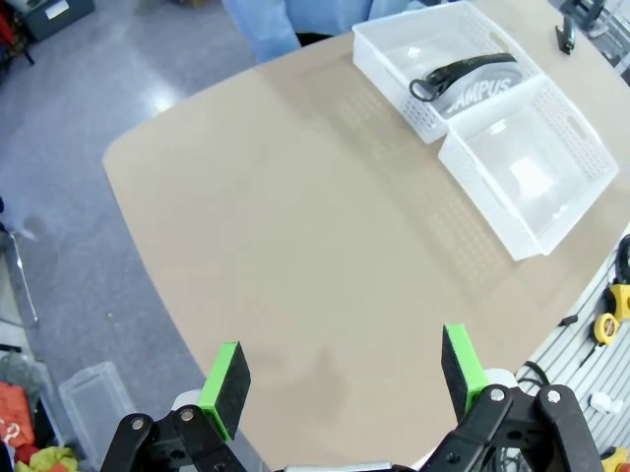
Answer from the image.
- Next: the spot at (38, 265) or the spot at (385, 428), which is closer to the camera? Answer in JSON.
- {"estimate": "spot at (385, 428)"}
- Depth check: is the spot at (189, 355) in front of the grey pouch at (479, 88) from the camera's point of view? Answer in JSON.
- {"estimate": false}
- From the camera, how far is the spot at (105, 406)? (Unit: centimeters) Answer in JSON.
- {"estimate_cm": 110.8}
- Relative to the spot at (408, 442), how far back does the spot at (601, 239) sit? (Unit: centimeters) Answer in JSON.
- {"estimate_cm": 11.2}
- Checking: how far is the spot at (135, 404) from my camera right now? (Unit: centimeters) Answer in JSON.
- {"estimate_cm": 113.8}
